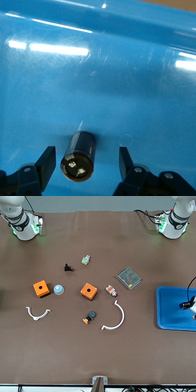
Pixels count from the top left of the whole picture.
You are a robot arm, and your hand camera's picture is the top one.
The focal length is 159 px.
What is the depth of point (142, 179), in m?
0.10
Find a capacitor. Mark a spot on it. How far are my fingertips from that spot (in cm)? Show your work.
Where the fingertips would meet: pixel (87, 159), depth ≈ 16.4 cm
Capacitor: pixel (79, 156), depth ≈ 14.0 cm
Ahead = object depth - fingertip depth = 14.0 - 16.4 = -2.4 cm
Right of the fingertips ≈ -0.5 cm
Down from the fingertips ≈ -1.2 cm
Straight-line distance = √(ahead² + right² + down²) = √((-2.4)² + (-0.5)² + (-1.2)²) = 2.7 cm
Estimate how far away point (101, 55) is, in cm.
16.3
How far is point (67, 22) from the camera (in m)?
0.15
